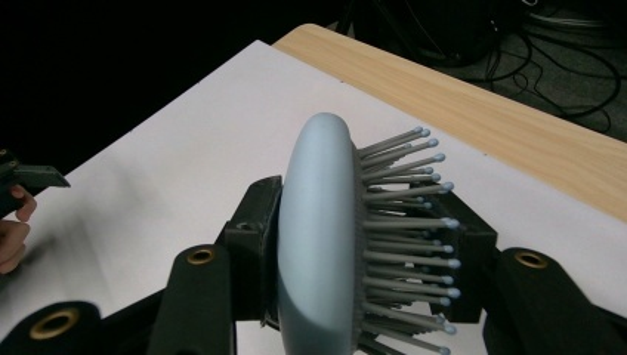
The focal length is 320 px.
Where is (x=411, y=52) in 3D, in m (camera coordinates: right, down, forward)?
(0.417, -0.527, 1.353)

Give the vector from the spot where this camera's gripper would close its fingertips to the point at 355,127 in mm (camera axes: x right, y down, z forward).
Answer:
(40, -63, 256)

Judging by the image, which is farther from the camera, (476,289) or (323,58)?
(323,58)

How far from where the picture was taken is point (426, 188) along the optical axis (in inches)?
3.40

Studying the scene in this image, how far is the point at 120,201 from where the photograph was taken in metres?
0.396

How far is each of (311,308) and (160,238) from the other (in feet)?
1.080

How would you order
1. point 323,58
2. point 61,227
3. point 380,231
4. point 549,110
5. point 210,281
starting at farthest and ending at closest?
point 549,110
point 323,58
point 61,227
point 380,231
point 210,281

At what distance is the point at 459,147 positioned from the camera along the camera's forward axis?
319 millimetres

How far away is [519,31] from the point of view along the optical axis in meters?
1.383

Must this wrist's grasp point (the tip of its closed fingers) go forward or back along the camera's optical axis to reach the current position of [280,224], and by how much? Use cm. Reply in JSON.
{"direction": "back", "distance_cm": 3.6}

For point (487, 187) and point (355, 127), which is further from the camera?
point (355, 127)

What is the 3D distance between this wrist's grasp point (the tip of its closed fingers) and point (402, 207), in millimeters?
28

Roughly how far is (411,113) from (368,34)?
1.155m

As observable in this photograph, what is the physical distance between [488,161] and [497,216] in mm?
58

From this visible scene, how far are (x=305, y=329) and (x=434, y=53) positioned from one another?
1517 mm

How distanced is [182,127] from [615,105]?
4.467 ft

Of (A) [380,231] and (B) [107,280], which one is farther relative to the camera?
(B) [107,280]

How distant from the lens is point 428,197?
0.089m

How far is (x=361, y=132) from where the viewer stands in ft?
1.187

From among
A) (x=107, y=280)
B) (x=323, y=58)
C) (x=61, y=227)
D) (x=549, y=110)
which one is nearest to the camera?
(x=107, y=280)

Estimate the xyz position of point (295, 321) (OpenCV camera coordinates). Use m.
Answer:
(-0.004, 0.031, 0.068)

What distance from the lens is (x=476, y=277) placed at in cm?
7.4

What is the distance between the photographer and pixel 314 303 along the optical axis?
0.066 meters

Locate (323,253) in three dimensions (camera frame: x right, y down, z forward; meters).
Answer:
(0.002, 0.016, 0.067)

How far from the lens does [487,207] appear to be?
0.905 ft

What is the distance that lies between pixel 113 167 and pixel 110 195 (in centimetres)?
5.0

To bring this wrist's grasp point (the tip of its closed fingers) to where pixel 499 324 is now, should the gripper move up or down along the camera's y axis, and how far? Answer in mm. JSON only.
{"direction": "down", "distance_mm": 23}
